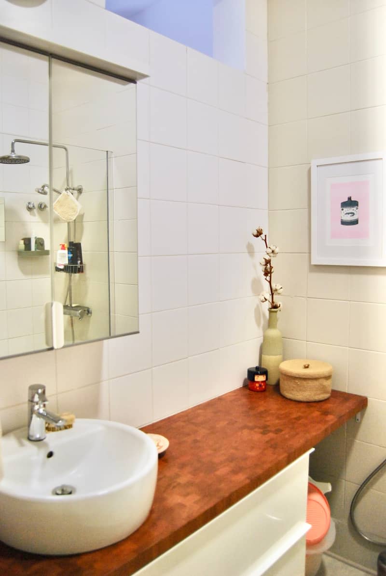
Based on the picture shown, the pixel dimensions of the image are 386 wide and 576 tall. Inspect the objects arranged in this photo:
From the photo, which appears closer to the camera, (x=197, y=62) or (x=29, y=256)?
(x=29, y=256)

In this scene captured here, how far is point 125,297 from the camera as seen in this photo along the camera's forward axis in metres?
1.38

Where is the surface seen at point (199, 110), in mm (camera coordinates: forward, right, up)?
(1840, 24, 658)

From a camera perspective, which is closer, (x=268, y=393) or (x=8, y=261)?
(x=8, y=261)

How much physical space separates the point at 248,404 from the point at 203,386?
0.18 meters

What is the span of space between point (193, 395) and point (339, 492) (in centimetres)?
78

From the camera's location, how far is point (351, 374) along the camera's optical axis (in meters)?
2.01

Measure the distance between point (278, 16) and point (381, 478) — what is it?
1958 millimetres

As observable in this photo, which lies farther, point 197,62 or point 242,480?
point 197,62

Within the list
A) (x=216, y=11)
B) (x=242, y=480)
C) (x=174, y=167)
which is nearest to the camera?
(x=242, y=480)

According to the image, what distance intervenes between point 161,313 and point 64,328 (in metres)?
0.58

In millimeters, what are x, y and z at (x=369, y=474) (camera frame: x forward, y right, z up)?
(1984, 703, -743)

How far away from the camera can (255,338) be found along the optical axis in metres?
2.17

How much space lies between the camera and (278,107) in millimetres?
2156

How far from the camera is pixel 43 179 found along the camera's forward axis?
1133 mm

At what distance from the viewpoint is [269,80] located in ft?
7.15

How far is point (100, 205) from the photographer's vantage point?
129 cm

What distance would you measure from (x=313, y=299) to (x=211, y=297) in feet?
1.54

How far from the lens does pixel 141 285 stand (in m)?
1.64

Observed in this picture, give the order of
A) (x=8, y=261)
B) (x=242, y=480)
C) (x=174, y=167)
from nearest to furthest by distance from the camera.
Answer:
(x=8, y=261), (x=242, y=480), (x=174, y=167)

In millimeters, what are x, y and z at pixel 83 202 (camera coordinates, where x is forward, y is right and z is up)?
(1237, -272, 212)

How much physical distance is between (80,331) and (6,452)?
336 millimetres

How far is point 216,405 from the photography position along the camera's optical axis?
1884 mm
